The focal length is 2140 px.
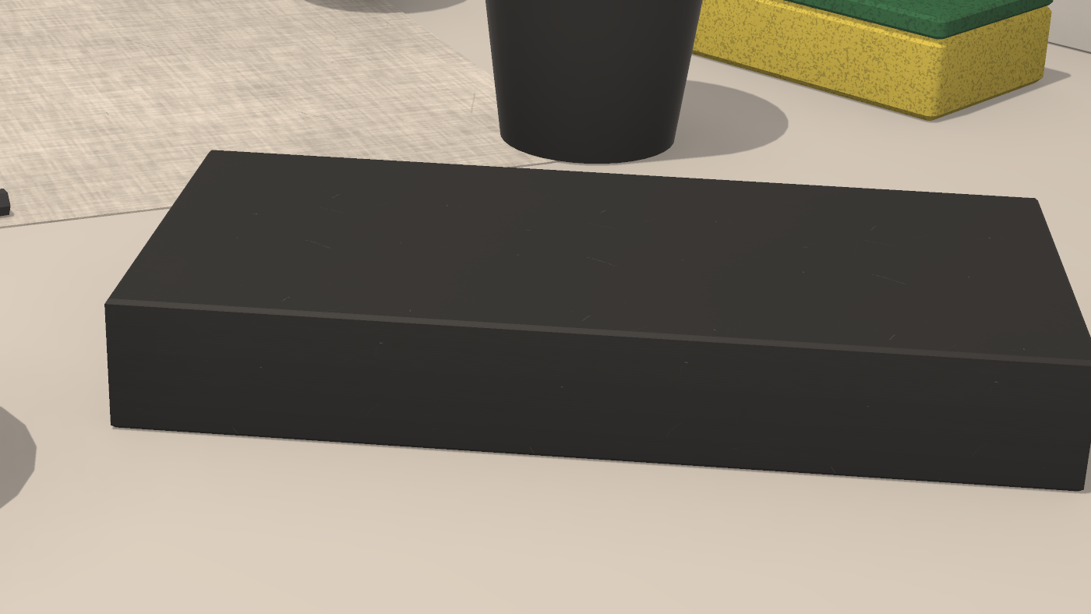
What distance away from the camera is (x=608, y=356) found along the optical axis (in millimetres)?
391

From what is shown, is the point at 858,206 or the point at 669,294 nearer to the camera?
the point at 669,294

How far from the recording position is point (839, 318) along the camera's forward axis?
399 millimetres

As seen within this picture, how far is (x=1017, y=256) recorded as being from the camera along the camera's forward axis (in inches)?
16.97

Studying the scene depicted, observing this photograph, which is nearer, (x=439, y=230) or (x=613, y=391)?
(x=613, y=391)

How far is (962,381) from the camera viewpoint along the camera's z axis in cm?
38.8

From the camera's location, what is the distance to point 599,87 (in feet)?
1.779

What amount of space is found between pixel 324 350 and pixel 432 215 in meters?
0.056

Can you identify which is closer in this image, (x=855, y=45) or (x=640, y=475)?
(x=640, y=475)

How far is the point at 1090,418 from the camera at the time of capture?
0.389m

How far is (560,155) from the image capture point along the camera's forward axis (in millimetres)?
553

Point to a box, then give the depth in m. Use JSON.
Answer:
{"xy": [608, 320], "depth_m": 0.394}

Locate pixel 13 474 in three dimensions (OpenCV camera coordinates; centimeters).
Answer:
(-9.6, 3.0, 38.7)

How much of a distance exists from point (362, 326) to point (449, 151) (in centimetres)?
17.1

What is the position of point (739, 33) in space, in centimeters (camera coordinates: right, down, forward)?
(5.8, -8.1, 63.3)

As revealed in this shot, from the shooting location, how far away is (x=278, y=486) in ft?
1.269

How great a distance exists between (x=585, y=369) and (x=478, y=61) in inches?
10.19

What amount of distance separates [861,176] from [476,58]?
14.0 cm
